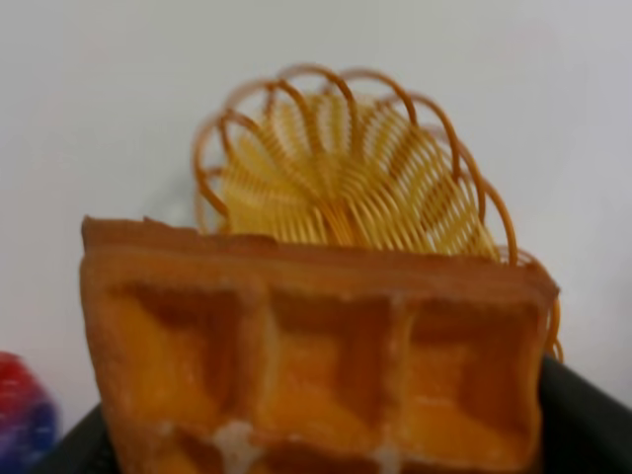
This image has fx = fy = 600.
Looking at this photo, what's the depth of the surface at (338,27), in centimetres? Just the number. 27.1
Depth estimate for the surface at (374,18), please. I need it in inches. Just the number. 10.8
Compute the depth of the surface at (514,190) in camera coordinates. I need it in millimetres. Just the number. 247
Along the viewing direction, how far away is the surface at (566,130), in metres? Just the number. 0.258
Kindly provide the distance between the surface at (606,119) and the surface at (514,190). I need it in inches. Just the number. 2.2
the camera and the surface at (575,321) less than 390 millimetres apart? Yes
